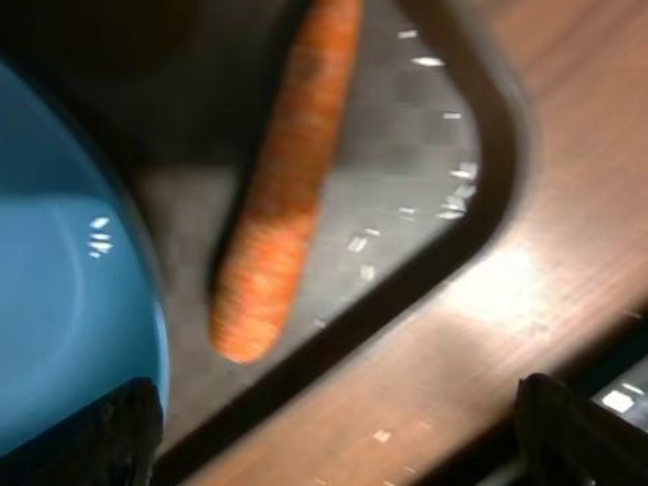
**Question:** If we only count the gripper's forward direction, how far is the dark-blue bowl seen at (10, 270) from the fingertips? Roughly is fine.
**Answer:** 6 cm

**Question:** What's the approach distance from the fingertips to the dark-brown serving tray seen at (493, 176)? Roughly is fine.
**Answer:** 8 cm

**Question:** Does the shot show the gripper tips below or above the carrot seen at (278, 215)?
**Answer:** below

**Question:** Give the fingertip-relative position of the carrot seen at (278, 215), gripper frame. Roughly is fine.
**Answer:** 2 cm to the left, then 2 cm up, then 6 cm forward

